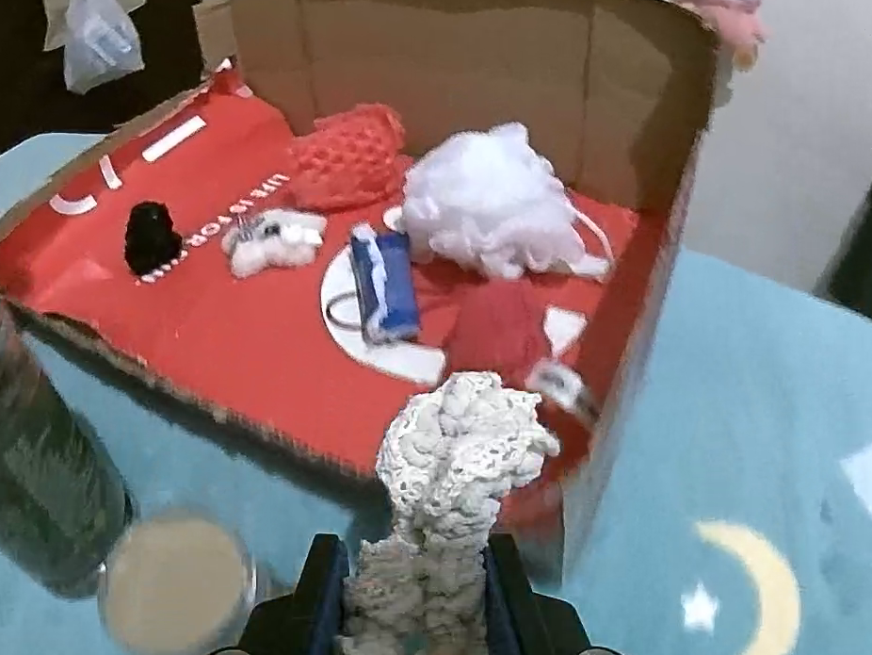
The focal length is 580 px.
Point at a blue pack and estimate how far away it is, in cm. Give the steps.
Location: (386, 285)
Edge pixels: (356, 288), (413, 279)
Apparent span = sqrt((413 - 356)^2 + (288 - 279)^2) = 58 px
Physical span: about 2.8 cm
Depth = focal length * physical span / apparent span = 580 * 2.8 / 58 = 28.0 cm
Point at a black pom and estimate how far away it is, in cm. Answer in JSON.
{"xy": [153, 237], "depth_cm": 31.2}
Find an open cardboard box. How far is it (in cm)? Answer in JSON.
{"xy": [461, 30], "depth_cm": 30.7}
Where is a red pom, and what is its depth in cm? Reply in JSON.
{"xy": [494, 327], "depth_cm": 22.8}
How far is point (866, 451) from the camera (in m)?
0.212
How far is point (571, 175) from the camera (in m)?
0.344
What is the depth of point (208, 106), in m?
0.393
